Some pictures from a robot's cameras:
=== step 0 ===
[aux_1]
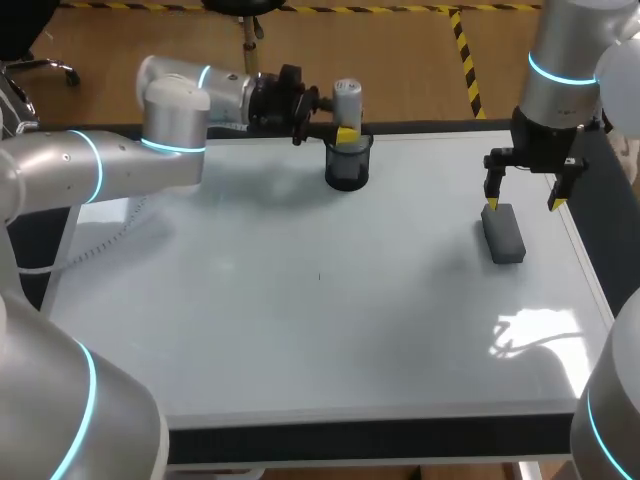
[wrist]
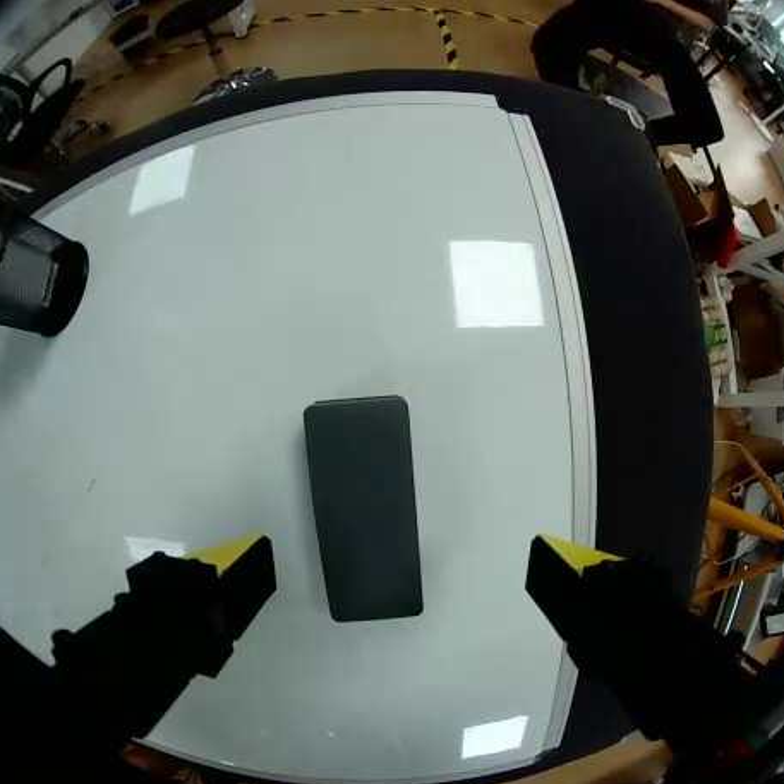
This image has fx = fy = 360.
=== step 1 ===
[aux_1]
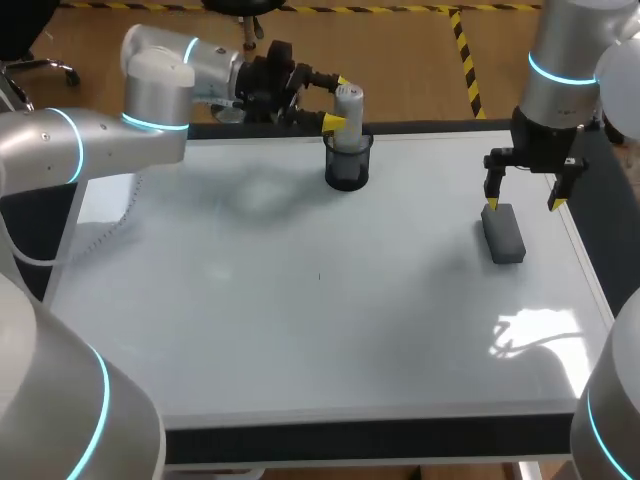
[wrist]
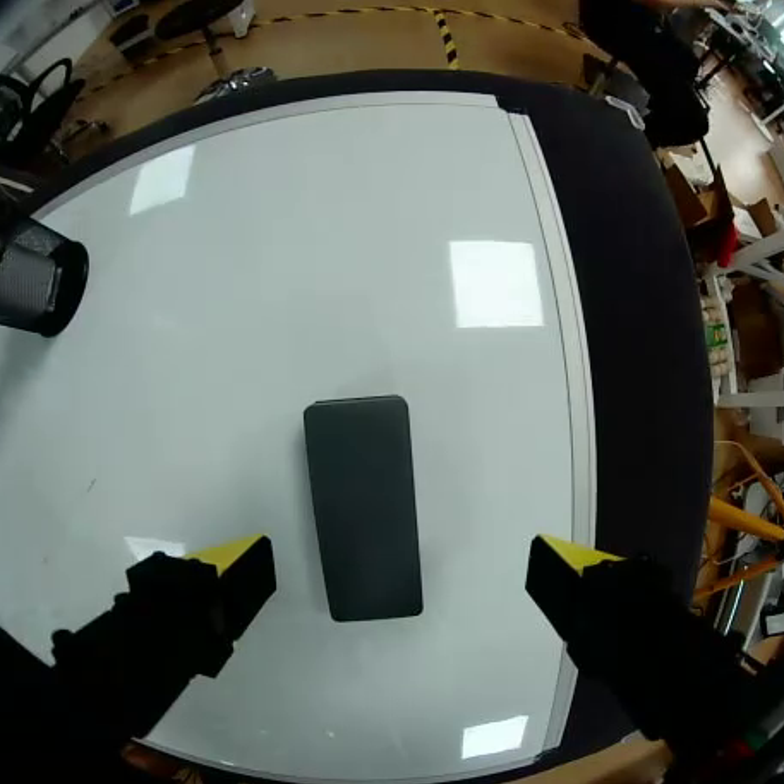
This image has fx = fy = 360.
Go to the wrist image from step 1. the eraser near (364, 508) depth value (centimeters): 15.9
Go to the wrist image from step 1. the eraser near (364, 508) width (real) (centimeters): 4.6
